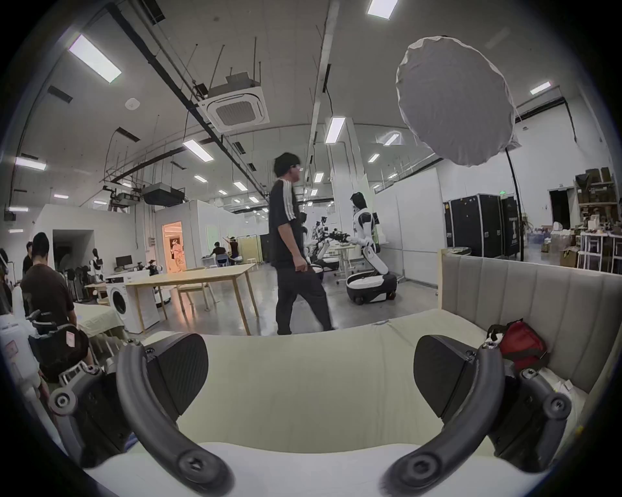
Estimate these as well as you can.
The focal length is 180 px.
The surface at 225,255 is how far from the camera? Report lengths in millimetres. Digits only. 5881
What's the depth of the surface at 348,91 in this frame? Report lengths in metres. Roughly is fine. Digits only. 3.92
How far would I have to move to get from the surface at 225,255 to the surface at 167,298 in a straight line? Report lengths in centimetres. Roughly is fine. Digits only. 293
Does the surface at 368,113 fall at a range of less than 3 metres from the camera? no
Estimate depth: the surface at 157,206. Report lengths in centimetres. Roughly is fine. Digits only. 598
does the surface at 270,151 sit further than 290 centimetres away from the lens yes
